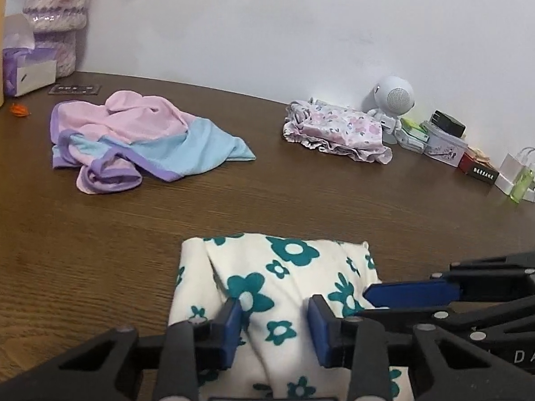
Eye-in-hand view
What's the camera depth reading for the pale flowered garment?
about 18.1 in
How long is the pale flowered garment from one end to the other?
about 6.0 in
What depth does the camera see the brown wooden table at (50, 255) at?
about 7.8 in
